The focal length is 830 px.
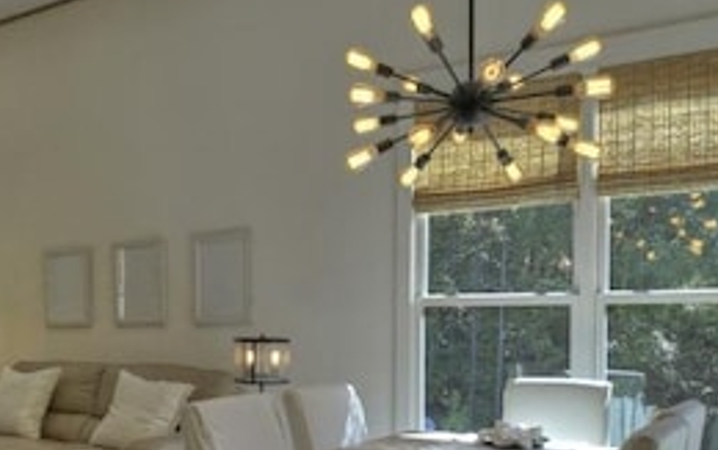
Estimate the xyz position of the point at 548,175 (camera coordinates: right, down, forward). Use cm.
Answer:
(94, -22, 436)

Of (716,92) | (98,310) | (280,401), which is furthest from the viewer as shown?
(98,310)

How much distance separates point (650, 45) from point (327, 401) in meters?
2.28

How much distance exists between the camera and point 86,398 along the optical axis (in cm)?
545

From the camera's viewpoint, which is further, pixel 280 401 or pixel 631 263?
pixel 631 263

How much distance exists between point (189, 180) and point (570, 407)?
308cm

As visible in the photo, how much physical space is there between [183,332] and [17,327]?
182 centimetres

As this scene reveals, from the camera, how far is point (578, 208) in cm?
430

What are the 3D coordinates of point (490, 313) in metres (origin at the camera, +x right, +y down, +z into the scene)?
(0.69, 0.49, 4.49)

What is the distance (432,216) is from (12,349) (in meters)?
3.83

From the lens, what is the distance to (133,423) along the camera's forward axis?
4803 millimetres

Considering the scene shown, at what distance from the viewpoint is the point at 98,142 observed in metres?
6.18

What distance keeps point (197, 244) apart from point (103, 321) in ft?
3.57

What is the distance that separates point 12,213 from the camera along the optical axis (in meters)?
6.65

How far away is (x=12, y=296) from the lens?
21.5 feet

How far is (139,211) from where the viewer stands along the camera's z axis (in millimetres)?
5899

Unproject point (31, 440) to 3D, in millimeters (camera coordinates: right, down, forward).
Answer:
(-2124, 1393, 5098)

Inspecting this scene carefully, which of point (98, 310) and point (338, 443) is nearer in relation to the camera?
point (338, 443)

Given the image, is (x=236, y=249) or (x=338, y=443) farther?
(x=236, y=249)

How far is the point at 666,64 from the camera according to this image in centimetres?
413

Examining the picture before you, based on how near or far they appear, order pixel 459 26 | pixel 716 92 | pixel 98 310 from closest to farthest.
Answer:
pixel 716 92
pixel 459 26
pixel 98 310

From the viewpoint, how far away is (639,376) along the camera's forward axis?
408 centimetres

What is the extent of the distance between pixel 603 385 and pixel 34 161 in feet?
15.7
